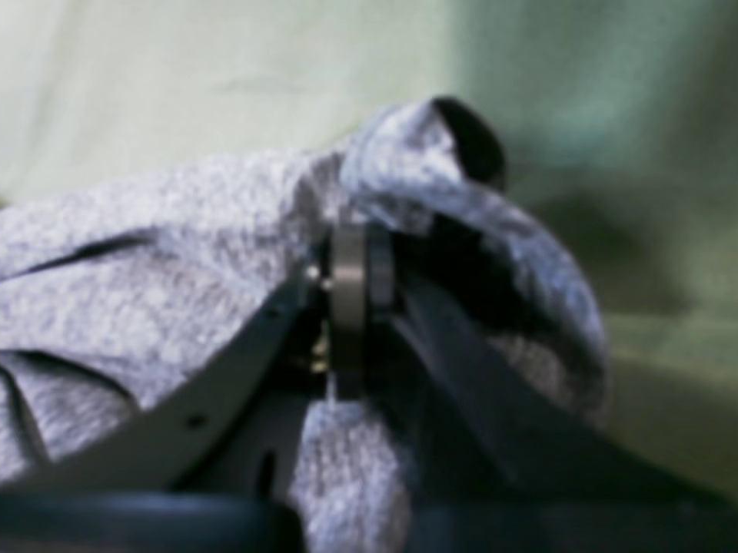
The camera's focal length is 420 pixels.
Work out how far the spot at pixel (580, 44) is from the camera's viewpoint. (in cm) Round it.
11 centimeters

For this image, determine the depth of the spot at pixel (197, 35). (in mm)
165 millimeters

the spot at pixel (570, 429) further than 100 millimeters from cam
Nope

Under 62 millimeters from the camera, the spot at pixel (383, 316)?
Nope

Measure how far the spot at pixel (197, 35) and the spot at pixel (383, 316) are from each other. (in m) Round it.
0.15 meters

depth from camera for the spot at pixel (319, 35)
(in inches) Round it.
6 inches

